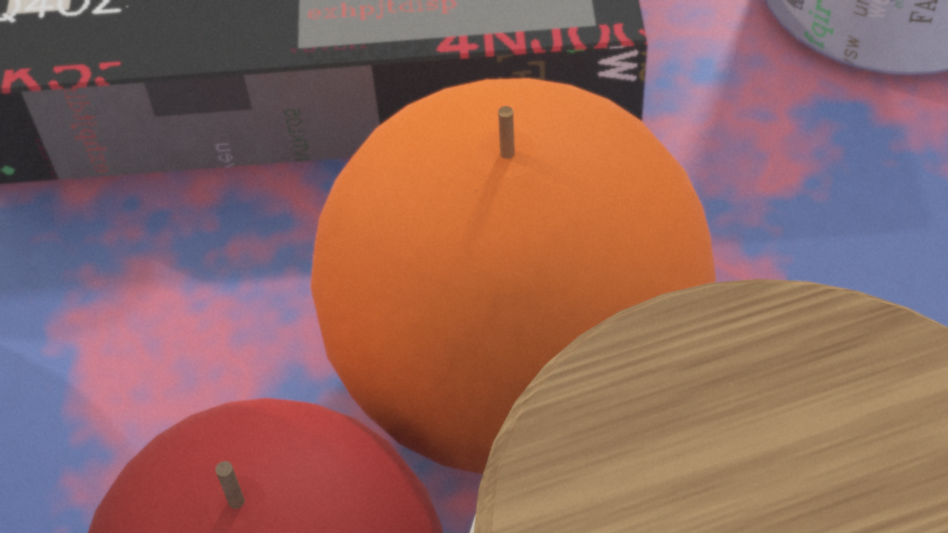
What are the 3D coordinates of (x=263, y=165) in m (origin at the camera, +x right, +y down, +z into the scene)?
(-0.050, -0.024, 0.328)

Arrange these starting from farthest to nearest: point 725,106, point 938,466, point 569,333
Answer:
point 725,106 > point 569,333 > point 938,466

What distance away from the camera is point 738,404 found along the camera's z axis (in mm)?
148

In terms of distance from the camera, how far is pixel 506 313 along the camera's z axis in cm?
22.5

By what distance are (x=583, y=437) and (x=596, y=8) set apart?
181 mm

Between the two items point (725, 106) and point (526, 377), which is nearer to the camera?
point (526, 377)

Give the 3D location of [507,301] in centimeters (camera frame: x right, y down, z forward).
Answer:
(0.5, 0.6, 22.5)

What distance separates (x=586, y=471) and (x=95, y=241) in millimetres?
200

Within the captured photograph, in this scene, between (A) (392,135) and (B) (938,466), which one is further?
(A) (392,135)

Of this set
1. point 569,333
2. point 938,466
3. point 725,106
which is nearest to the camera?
point 938,466

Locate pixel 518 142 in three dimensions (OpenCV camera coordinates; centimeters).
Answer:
(0.7, -2.1, 23.5)

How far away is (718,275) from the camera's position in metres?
0.30

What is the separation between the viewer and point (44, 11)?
0.32 metres

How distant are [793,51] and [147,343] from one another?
17.0cm

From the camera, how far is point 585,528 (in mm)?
140

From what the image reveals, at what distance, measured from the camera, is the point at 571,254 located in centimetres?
22.6

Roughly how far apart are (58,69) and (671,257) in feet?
0.49

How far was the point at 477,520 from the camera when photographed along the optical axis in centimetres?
14.3

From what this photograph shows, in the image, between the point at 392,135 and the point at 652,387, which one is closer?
the point at 652,387

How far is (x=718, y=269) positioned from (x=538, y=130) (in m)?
0.08

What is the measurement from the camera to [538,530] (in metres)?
0.14

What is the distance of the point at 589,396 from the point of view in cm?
14.9
